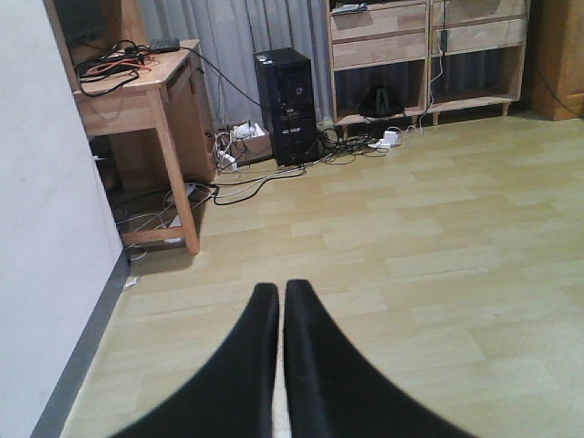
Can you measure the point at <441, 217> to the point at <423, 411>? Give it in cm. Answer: 197.1
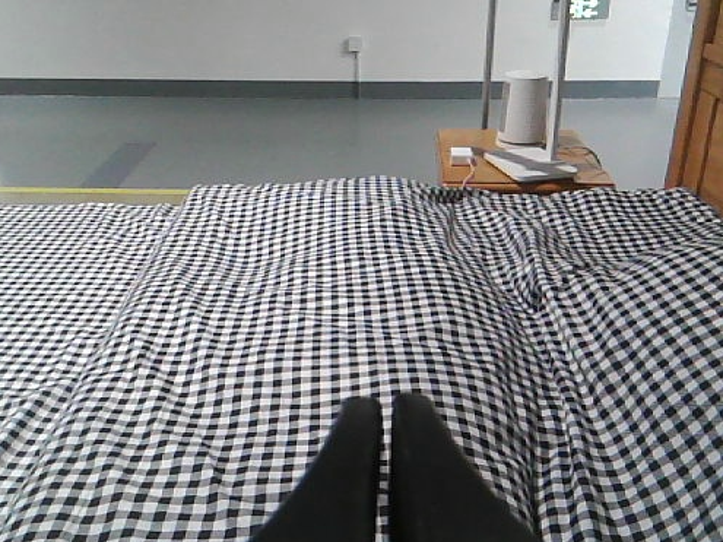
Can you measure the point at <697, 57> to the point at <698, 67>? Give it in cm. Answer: 2.2
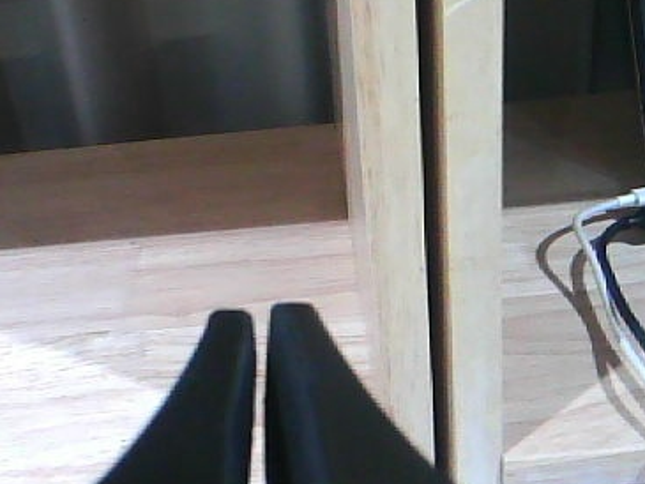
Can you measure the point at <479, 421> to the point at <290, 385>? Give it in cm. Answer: 23.2
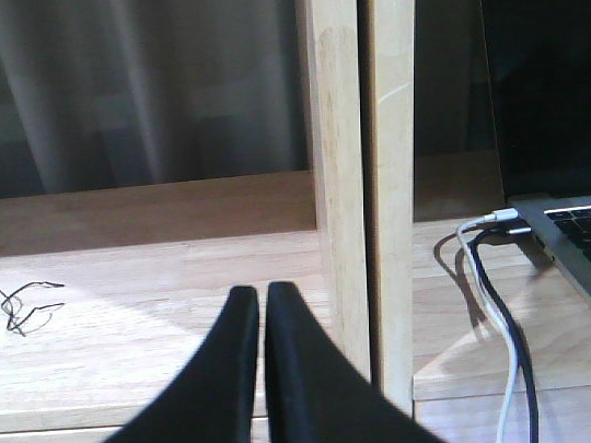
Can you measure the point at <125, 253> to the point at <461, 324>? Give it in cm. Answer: 27.2
